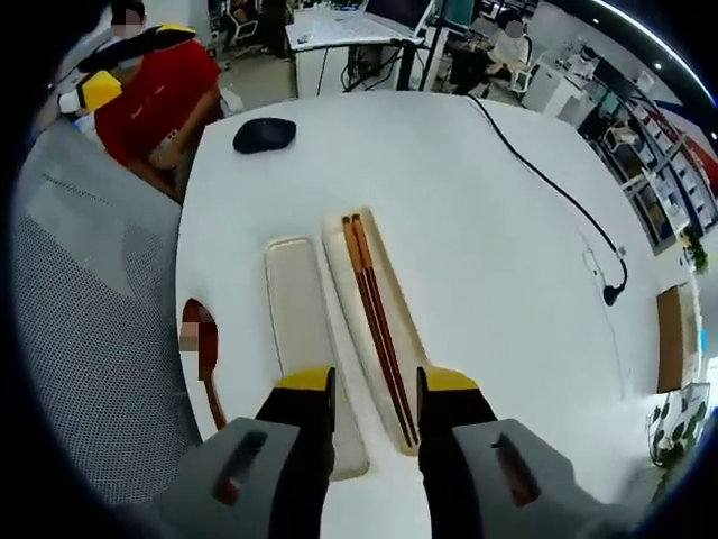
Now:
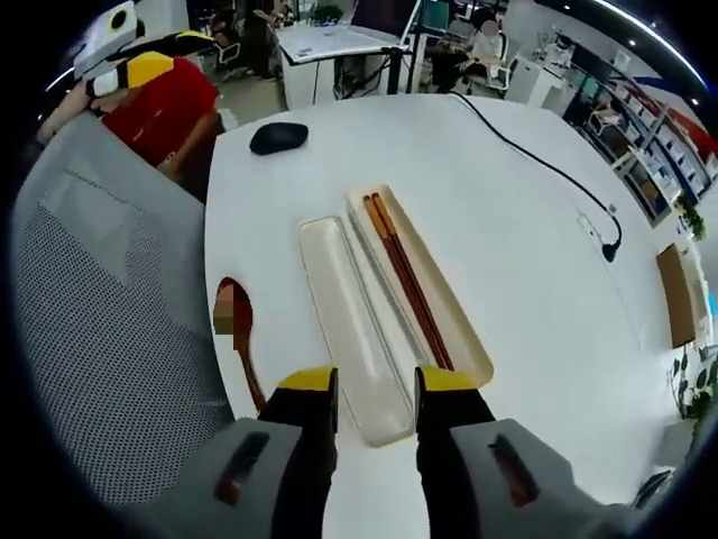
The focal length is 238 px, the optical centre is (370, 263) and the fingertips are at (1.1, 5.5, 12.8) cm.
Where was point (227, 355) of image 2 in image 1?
[192, 378]
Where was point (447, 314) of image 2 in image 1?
[412, 359]
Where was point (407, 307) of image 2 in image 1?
[371, 346]
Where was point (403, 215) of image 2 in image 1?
[381, 244]
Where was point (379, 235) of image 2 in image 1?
[353, 265]
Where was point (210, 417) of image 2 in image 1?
[176, 416]
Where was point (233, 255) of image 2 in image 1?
[202, 270]
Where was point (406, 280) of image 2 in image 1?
[374, 317]
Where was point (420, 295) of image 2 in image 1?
[386, 336]
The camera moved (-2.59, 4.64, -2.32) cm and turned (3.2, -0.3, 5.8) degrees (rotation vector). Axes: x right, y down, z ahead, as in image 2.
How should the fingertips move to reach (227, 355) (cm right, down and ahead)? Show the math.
Same point in image 1: (192, 378)
Lens distortion: too large to triangulate
Depth by eye ≈ 19.1 cm
Right of the camera ≈ -14.1 cm
Down from the camera ≈ 9.1 cm
From the fingertips = (right, down, depth) − fingertips = (-14.1, 9.1, 19.1) − (1.1, 5.5, 12.8) = (-15.2, 3.6, 6.3) cm
Is that point where the fingertips would close? no
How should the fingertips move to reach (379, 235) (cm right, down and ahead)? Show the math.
Same point in image 1: (353, 265)
Lens distortion: small
Corrected for the turn = (353, 265) rotated by (-3.2, 0.3, -5.8) degrees = (355, 280)
Parallax in y = 280 − 235 = 45 px
Pixels from centre = 280 − 263 = 17 px
Depth = (focal length × move down − pixels from centre × move ahead) ÷ parallax = (238 × 4.64 − 17 × (-2.32)) ÷ 45 = (1104.32 − (-39.44)) ÷ 45 = 1143.76 ÷ 45 = 25.4 cm
Right of the camera = (x − centre x) × depth ÷ focal length = (379 − 370) × 25.4 ÷ 238 = 1.0 cm
Down from the camera = (y − centre y) × depth ÷ focal length = (235 − 263) × 25.4 ÷ 238 = -3.0 cm
From the fingertips = (right, down, depth) − fingertips = (1.0, -3.0, 25.4) − (1.1, 5.5, 12.8) = (-0.1, -8.5, 12.6) cm
Is that point where the fingertips would close? no
